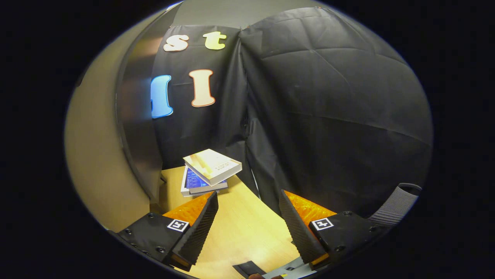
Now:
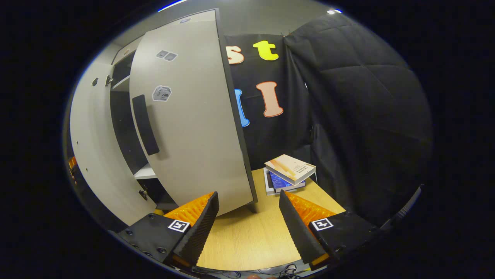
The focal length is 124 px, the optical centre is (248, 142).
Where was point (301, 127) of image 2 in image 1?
[235, 121]
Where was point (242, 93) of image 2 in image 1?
[171, 79]
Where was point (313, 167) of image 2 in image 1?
[237, 164]
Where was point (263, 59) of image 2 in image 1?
[207, 47]
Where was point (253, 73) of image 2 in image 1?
[191, 61]
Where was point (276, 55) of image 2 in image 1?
[222, 45]
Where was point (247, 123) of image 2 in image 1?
[170, 112]
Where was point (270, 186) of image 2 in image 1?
[185, 185]
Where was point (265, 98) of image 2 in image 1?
[196, 86]
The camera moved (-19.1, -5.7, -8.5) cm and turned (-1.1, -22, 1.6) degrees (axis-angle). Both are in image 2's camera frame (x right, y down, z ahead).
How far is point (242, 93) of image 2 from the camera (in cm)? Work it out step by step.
Same point in image 1: (171, 79)
Lens distortion: too large to triangulate
Depth ≈ 77.1 cm
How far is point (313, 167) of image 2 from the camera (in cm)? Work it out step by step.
Same point in image 1: (237, 164)
Lens distortion: too large to triangulate
Depth ≈ 58.9 cm
